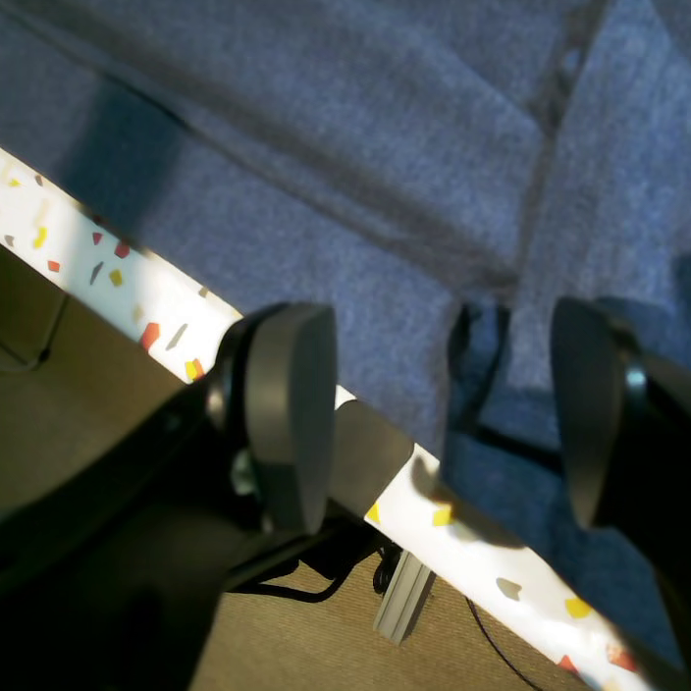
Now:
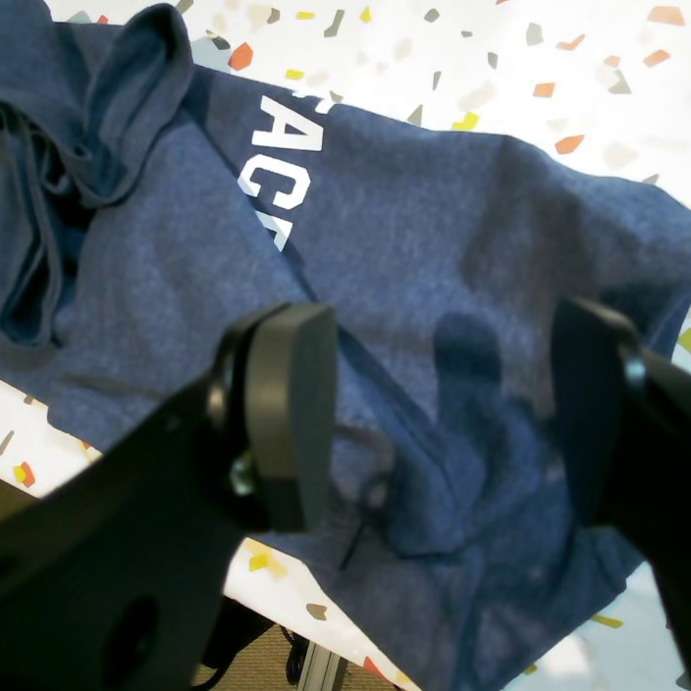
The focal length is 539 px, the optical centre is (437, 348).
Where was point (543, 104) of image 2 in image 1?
out of view
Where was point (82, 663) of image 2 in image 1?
on the gripper
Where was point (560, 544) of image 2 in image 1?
out of view
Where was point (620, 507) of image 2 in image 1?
on the gripper
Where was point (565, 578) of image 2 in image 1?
out of view
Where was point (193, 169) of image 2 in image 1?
[419, 30]
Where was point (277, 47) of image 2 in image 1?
out of view
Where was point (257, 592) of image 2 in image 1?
[441, 549]
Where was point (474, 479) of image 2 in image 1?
out of view
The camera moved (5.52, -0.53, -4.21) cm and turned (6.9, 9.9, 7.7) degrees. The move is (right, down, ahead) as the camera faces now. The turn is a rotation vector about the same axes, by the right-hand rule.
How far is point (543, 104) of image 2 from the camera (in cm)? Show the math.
Match in image 1: out of view, so can't triangulate
Estimated depth: about 22.5 cm
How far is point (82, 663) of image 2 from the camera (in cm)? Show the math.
Match in image 1: it moves with the camera, so can't triangulate
Estimated depth: about 5.7 cm
